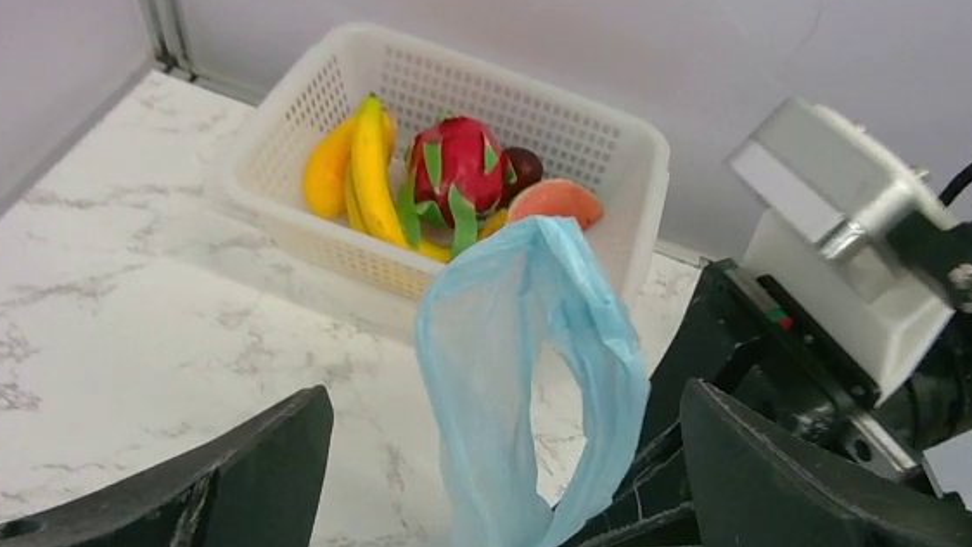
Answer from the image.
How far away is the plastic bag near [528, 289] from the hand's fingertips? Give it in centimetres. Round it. approx. 3cm
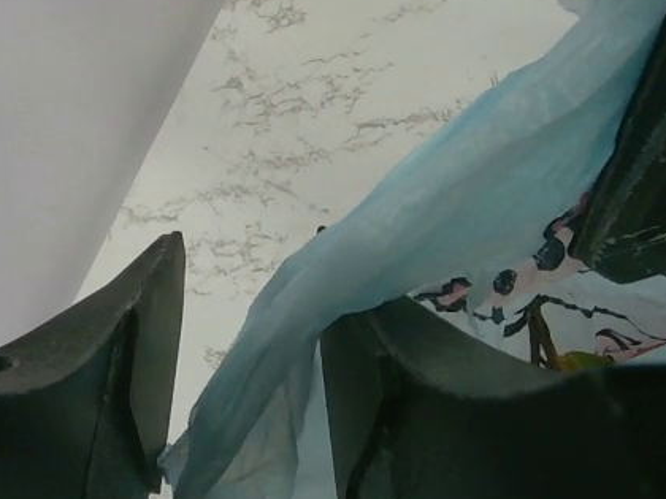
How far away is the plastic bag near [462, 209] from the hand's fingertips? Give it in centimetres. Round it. approx. 6cm
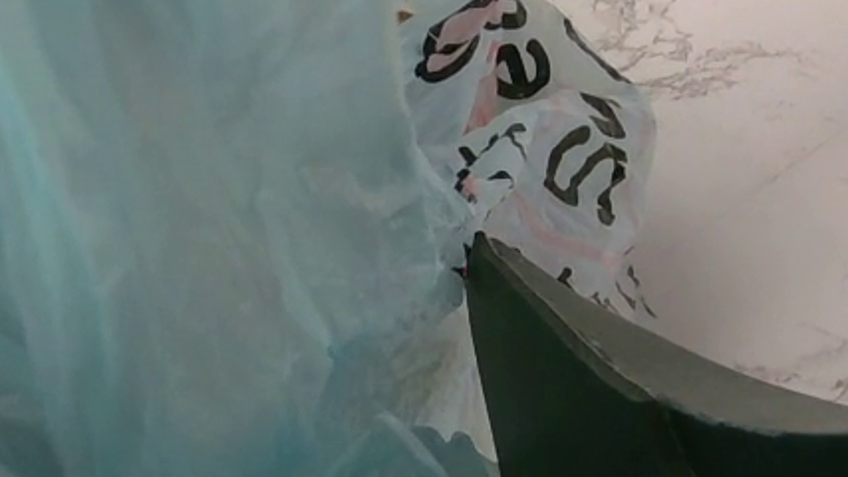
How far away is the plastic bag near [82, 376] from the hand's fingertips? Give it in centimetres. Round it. approx. 5cm
